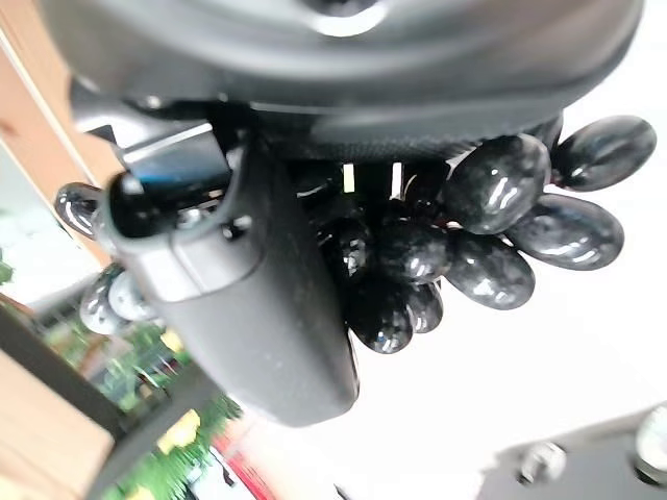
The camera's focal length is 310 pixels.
depth from camera for point (402, 64)
Answer: Roughly 4.6 cm
What's the camera depth reading for point (332, 324)?
Answer: Roughly 9.2 cm
Point (509, 248) and point (13, 446): which of them is farther from the lens?
Answer: Point (13, 446)
hey which is further back, point (397, 338) or point (307, 260)
Answer: Point (397, 338)
How far into the scene is point (401, 265), counting from the camera?
Answer: Roughly 9.4 cm
